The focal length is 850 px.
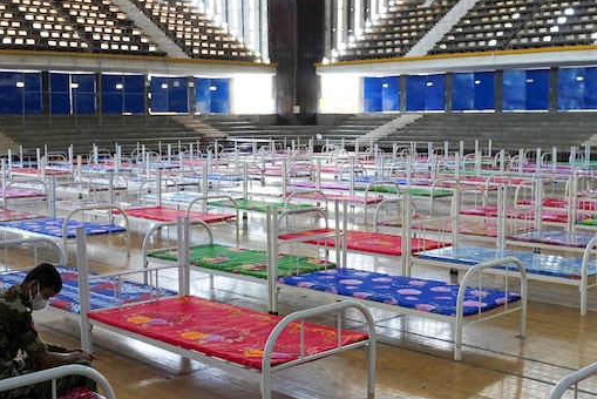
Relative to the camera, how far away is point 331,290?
6.65 meters

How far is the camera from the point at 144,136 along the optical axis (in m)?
28.3

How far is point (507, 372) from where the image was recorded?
5733 millimetres

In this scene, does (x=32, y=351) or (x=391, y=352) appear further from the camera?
(x=391, y=352)

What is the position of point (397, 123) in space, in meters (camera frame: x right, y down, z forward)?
(3.49, -2.68, 30.50)

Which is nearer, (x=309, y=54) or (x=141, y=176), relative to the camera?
(x=141, y=176)

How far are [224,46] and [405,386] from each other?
29354mm

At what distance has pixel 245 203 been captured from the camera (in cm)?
1222

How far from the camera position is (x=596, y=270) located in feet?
24.9

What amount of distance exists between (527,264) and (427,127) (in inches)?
859

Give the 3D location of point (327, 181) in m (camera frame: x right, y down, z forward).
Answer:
(0.57, -0.36, 16.82)

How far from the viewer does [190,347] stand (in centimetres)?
503

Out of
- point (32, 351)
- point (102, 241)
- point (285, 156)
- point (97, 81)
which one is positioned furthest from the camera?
point (97, 81)

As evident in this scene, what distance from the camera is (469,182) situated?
15.2 meters

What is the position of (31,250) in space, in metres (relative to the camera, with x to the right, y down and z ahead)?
(-3.29, 0.63, 10.29)

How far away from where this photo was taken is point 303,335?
4.86 metres

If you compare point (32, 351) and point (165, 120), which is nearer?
point (32, 351)

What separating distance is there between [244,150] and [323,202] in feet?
38.3

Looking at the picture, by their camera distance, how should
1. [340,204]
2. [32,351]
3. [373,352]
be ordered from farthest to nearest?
1. [340,204]
2. [373,352]
3. [32,351]

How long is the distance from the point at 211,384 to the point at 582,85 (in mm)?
24778

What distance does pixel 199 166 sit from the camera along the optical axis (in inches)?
736

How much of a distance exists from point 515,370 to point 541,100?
2439 centimetres

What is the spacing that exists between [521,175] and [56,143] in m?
15.5
